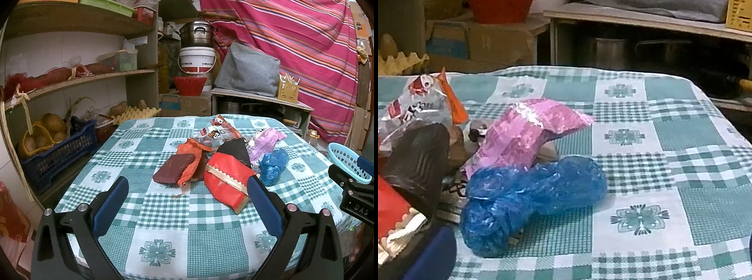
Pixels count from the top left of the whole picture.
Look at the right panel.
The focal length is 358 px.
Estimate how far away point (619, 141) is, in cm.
42.0
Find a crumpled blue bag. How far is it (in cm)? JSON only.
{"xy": [530, 195], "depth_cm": 25.7}
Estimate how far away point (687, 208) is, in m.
0.300
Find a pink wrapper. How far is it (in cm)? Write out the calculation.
Pixel: (530, 129)
Endpoints: (505, 111), (536, 156)
Apparent span = √((536 − 505)² + (156 − 111)²) = 55 px
True span ≈ 4.7 cm
Distance = focal length × true span / apparent span = 358 × 4.7 / 55 = 30.6 cm
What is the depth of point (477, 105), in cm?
49.3
